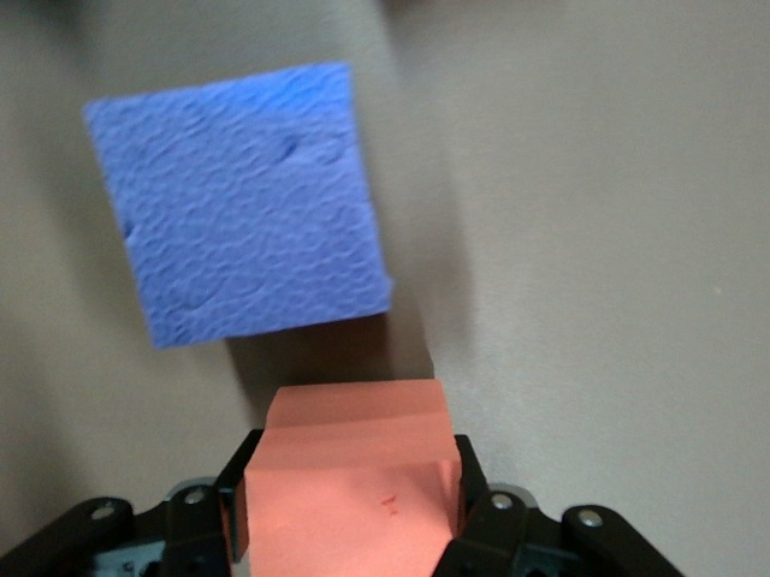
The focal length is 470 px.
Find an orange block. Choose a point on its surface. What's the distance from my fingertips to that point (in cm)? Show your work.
Where the fingertips would meet: at (359, 469), depth ≈ 16.4 cm
Orange block: at (354, 468), depth ≈ 12.3 cm
Ahead = object depth − fingertip depth = 12.3 − 16.4 = -4.1 cm
Right of the fingertips ≈ 0.1 cm
Down from the fingertips ≈ -1.6 cm
Total distance = √(ahead² + right² + down²) = √((-4.1)² + 0.1² + (-1.6)²) = 4.4 cm
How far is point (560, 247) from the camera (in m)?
0.17
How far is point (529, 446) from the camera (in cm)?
19.3
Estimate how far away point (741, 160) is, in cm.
17.0
